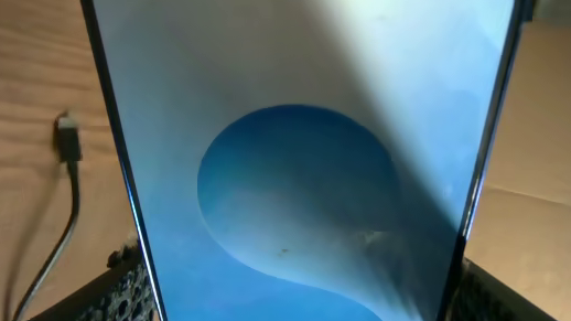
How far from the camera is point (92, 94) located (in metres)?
0.26

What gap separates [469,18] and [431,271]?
0.06 m

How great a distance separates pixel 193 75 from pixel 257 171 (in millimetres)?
23

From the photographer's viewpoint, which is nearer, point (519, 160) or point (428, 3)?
point (428, 3)

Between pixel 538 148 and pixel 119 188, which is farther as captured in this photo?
pixel 538 148

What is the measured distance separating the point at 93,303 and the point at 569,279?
1.06 metres

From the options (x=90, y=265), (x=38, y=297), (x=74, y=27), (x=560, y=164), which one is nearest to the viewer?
(x=74, y=27)

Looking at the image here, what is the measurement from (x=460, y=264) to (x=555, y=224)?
0.95 meters

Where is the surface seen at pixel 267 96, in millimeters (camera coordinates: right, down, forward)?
(-3, -13, 70)

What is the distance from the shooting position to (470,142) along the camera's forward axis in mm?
70

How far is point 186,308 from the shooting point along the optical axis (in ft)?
0.32

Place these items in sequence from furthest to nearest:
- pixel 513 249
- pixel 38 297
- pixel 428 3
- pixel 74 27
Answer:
pixel 513 249
pixel 38 297
pixel 74 27
pixel 428 3

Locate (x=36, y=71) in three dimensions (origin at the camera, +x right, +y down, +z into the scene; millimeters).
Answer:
(-148, -53, 218)

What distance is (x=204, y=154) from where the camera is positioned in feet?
0.25

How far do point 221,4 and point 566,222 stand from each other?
101.6 cm

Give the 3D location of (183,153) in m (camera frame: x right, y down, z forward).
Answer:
(-0.021, -0.001, 0.077)

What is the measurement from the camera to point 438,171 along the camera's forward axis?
7.3 centimetres

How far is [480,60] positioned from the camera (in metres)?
0.06

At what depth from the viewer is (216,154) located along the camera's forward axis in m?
0.08

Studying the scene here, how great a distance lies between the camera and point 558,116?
78.3cm

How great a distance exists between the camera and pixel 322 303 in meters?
0.09

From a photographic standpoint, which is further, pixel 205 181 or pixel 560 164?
pixel 560 164
